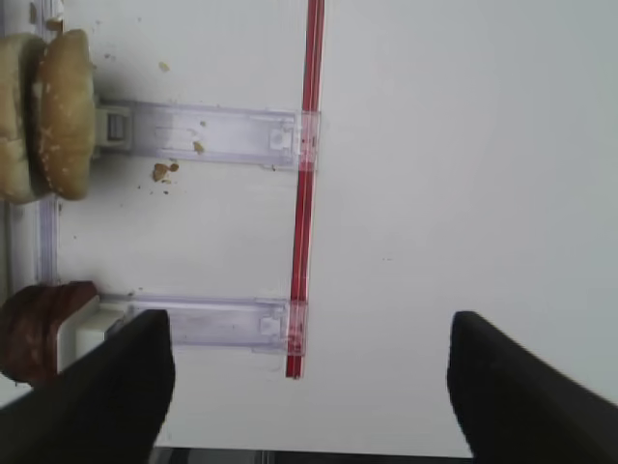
Input: How far is the point at column 148, row 288 from me, looking through this camera? Answer in a sentence.
Output: It's about 31.8 cm away.
Input: What's the length of the vector from the point at column 148, row 288 to the point at column 98, row 190? Tell me briefly.
Output: Best guess: 7.2 cm.
Input: Can you estimate how far the point at column 369, row 72 is from the point at column 342, row 275? Tell me briefly.
Output: Roughly 13.4 cm.
Input: Estimate depth: the point at column 369, row 72. Tell me briefly.
Output: 30.2 cm or so.
Input: what is distance of the point at column 117, row 325 to the camera
Tell me briefly.
Output: Estimated at 29.1 cm.
Input: What distance is there between the point at column 577, row 318 and the point at column 527, row 172? Tell me briefly.
Output: About 11.2 cm, straight-line.
Input: If I'm looking through this camera, how far away is the point at column 98, row 190? Answer in a sentence.
Output: I'd estimate 30.6 cm.
